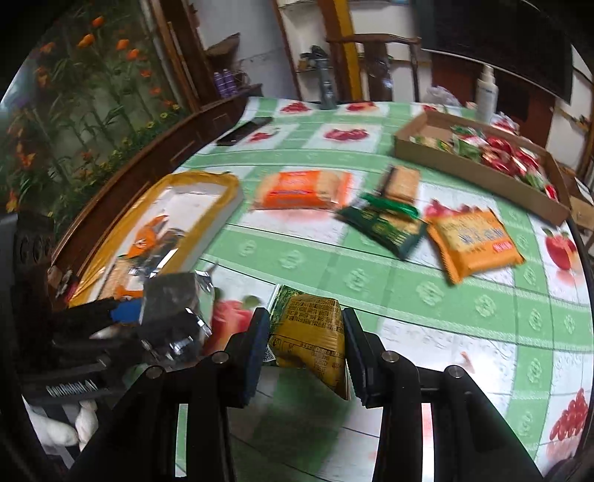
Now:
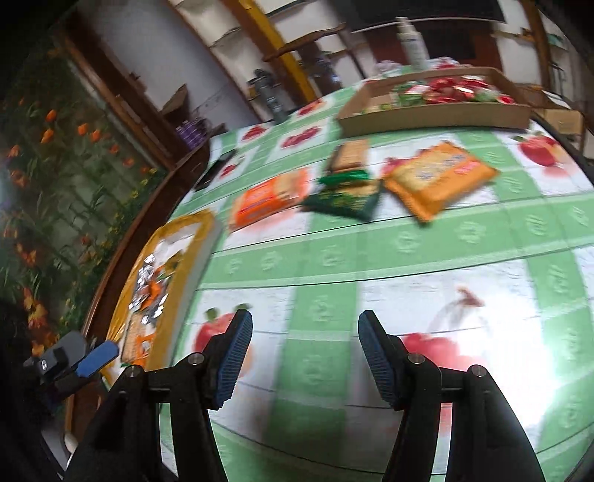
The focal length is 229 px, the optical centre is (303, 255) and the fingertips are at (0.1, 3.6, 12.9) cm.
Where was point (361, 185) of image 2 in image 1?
[405, 220]
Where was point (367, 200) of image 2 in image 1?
[407, 238]
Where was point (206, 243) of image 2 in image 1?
[224, 211]
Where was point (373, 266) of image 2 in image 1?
[396, 305]
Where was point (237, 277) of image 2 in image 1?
[250, 263]
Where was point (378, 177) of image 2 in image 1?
[423, 218]
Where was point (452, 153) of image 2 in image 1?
[493, 225]
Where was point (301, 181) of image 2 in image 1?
[343, 187]
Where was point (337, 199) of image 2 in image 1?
[379, 225]
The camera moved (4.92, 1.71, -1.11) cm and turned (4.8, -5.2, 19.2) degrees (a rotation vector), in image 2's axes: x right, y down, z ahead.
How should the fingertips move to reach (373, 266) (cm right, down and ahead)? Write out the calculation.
Same point in image 1: (396, 305)
Lens distortion: too large to triangulate
Estimated depth ~ 17.6 cm
Right of the camera ~ 5.6 cm
Down from the camera ~ 0.9 cm
Offset = (right, down, depth) - fingertips = (5.6, 0.9, 17.6) - (0.1, 3.6, 12.9) = (5.5, -2.7, 4.7) cm
Would closing now pinch that exact spot? no
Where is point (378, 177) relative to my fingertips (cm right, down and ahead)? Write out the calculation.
Same point in image 1: (423, 218)
Lens distortion: too large to triangulate
Estimated depth ~ 21.4 cm
Right of the camera ~ 7.7 cm
Down from the camera ~ -8.0 cm
Offset = (right, down, depth) - fingertips = (7.7, -8.0, 21.4) - (0.1, 3.6, 12.9) = (7.6, -11.6, 8.5) cm
Would closing now pinch that exact spot? no
